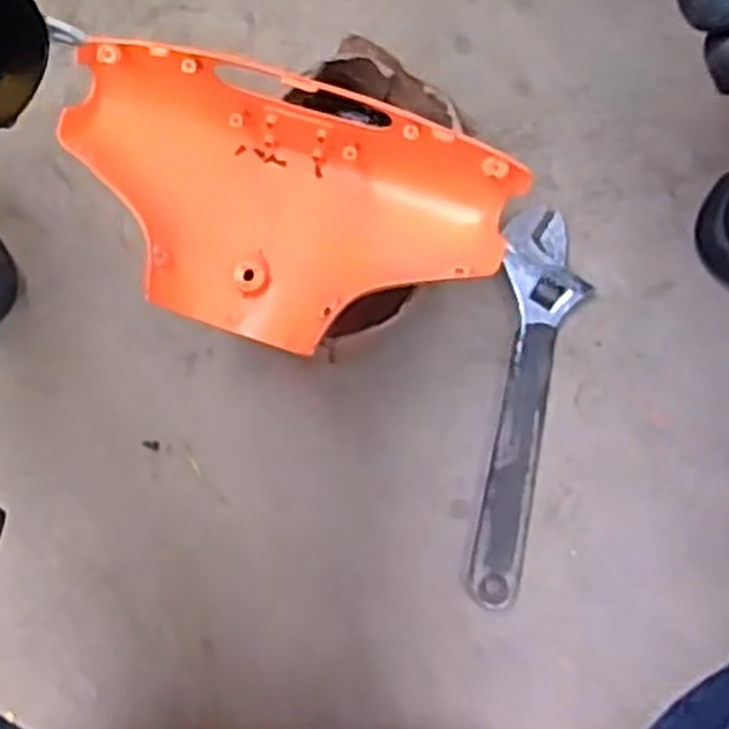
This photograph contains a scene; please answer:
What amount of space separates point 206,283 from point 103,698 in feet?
1.17

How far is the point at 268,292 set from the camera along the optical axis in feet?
2.01

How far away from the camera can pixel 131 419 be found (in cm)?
72.1

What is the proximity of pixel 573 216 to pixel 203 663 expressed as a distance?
1.514ft

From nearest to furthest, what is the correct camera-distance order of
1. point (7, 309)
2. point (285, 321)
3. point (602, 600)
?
point (285, 321), point (7, 309), point (602, 600)

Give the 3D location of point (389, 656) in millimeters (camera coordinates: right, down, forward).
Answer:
(13, 219, 754)

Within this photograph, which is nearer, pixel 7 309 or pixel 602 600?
pixel 7 309

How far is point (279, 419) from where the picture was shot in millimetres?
743

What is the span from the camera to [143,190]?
24.23 inches

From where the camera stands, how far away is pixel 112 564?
0.73 metres

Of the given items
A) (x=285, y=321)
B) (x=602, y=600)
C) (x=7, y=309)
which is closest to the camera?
(x=285, y=321)

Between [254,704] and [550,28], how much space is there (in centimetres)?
59.3

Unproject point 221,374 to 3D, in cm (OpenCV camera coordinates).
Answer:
(-11.9, 0.6, 73.5)

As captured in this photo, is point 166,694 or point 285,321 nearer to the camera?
point 285,321

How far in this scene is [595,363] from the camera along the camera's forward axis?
0.75 metres

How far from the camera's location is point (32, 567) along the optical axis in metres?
0.73

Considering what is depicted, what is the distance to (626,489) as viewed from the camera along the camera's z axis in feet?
2.54

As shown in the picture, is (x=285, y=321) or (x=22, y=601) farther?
(x=22, y=601)

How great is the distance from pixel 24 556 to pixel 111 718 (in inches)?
5.56

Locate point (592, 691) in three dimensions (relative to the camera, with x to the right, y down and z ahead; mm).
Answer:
(165, 240, 770)

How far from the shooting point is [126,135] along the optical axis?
2.020ft

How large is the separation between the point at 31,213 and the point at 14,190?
2.4 cm

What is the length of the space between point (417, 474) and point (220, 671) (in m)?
0.22
